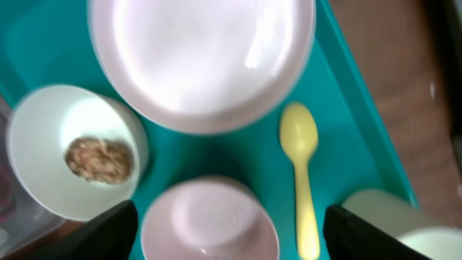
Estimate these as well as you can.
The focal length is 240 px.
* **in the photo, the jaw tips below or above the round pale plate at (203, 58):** below
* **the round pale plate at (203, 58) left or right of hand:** left
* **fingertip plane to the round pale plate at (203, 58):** 0.148 meters
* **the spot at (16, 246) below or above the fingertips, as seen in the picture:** below
